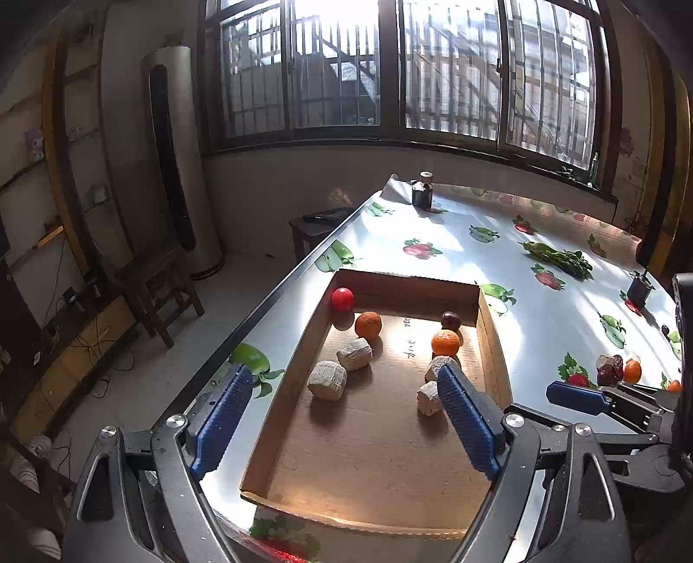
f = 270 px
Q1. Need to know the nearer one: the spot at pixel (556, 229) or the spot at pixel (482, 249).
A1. Pretty sure it's the spot at pixel (482, 249).

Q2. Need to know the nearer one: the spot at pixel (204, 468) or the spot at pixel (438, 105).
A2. Pretty sure it's the spot at pixel (204, 468).

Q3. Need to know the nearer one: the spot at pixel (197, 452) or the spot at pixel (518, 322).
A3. Pretty sure it's the spot at pixel (197, 452).

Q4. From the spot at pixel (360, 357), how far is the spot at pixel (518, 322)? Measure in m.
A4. Close to 0.241 meters.

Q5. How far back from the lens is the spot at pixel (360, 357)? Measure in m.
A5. That's 0.264 meters.

